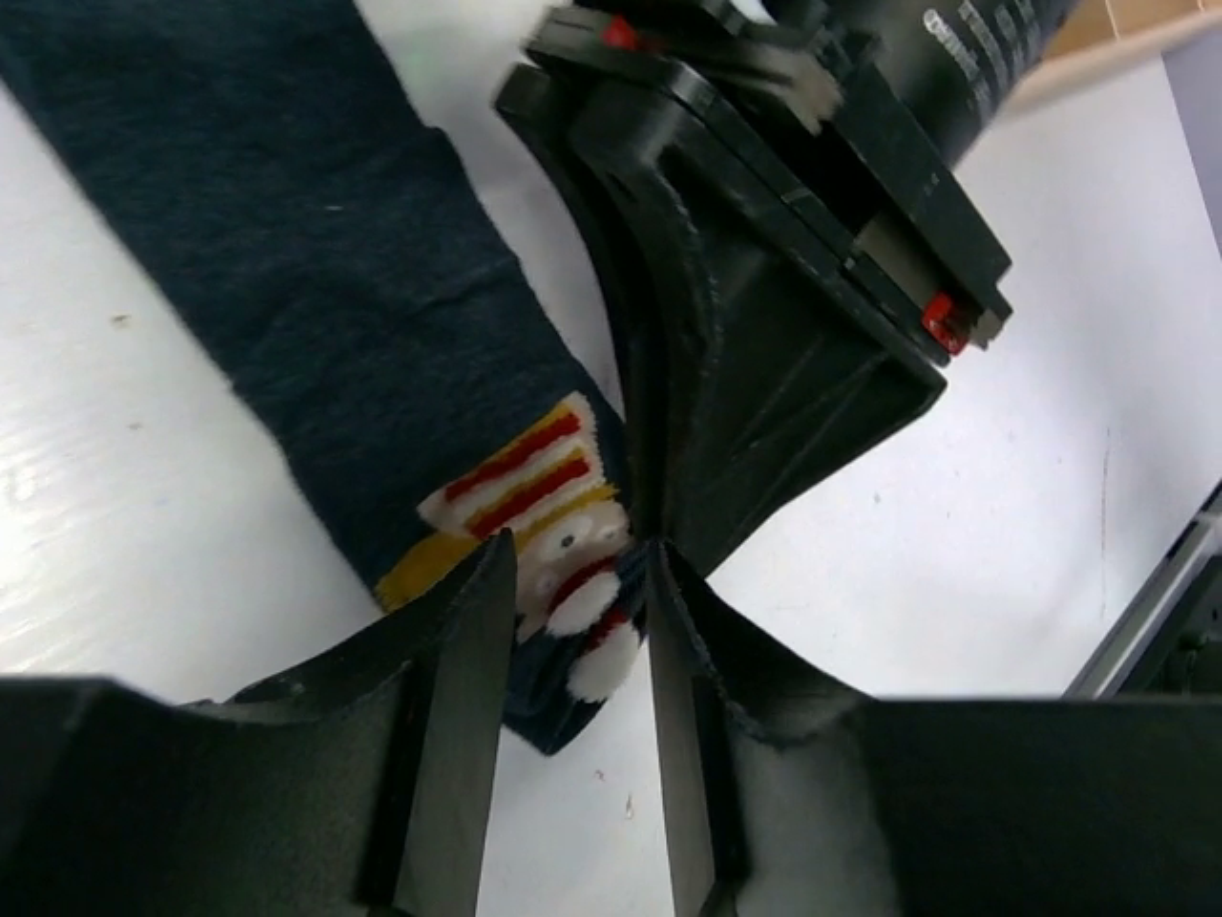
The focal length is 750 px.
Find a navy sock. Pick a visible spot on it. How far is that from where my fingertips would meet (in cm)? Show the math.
Where the fingertips would meet: pixel (578, 552), depth ≈ 14.9 cm
Navy sock: pixel (243, 138), depth ≈ 16.9 cm
Ahead = object depth − fingertip depth = 16.9 − 14.9 = 2.0 cm
Right of the fingertips ≈ -7.7 cm
Down from the fingertips ≈ -9.2 cm
Distance = √(ahead² + right² + down²) = √(2.0² + (-7.7)² + (-9.2)²) = 12.2 cm
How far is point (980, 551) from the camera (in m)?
0.32
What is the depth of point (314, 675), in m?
0.08
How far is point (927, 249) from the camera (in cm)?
14.1
